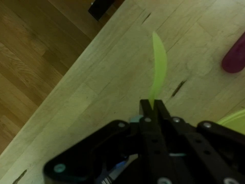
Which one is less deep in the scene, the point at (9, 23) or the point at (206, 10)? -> The point at (206, 10)
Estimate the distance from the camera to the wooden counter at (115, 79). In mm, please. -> 211 millimeters
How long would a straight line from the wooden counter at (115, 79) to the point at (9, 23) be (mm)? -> 1226 millimeters
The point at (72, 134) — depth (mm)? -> 233 millimeters
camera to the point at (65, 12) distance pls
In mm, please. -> 1082 millimeters
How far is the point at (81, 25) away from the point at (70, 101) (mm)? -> 969 millimeters
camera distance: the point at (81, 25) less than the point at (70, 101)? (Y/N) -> N
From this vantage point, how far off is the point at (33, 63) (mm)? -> 1176 millimeters
